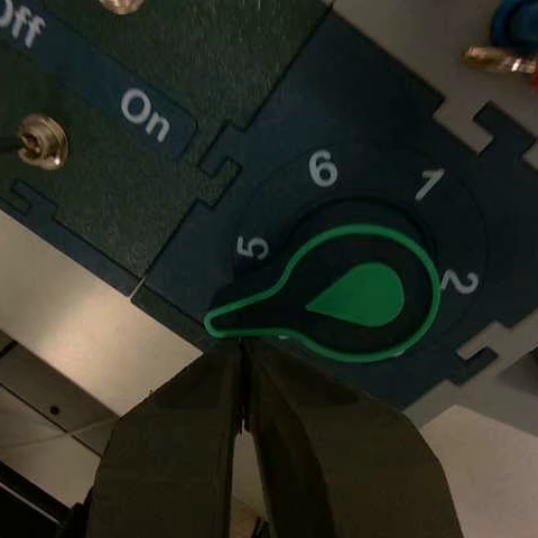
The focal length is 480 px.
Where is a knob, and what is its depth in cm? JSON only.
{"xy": [346, 296], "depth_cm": 12.8}
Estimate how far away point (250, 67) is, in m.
0.127
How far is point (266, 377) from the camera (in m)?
0.106
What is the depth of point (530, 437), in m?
0.258
